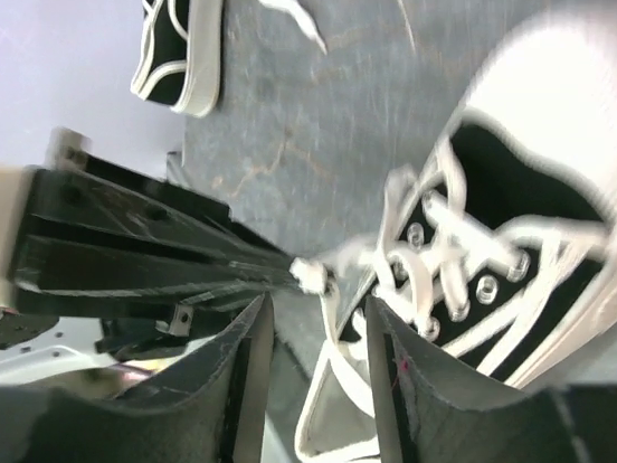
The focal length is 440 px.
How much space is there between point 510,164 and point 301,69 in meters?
0.23

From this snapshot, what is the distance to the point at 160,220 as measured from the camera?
192 mm

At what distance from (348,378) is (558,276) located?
0.10 m

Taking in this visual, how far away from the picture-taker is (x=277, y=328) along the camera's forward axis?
17.74 inches

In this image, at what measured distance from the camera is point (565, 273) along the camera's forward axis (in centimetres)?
14.7

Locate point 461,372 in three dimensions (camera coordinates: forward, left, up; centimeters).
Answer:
(8.1, -2.9, -2.7)

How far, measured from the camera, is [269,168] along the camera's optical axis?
42.2 centimetres

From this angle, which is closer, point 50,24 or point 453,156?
point 453,156

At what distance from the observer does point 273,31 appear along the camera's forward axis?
38.5 cm

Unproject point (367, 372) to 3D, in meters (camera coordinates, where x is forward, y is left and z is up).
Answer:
(0.186, -0.025, -0.061)

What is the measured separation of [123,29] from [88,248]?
50.6 cm

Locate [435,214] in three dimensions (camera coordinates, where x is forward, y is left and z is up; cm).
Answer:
(17.9, -5.2, 0.7)

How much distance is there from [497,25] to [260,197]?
11.29 inches

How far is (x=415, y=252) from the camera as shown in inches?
7.13

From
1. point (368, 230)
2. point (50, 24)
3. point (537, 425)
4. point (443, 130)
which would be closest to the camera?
point (537, 425)

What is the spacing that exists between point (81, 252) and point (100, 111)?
525 millimetres

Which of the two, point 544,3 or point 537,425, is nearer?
point 537,425

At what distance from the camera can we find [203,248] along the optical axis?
0.635 feet

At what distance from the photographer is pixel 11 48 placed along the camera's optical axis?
1.776 ft

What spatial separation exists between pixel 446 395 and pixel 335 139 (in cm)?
27.2

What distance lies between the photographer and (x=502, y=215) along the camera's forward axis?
16.4 centimetres

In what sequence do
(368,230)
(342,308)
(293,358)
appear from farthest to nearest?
(293,358)
(368,230)
(342,308)

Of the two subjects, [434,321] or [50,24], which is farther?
[50,24]
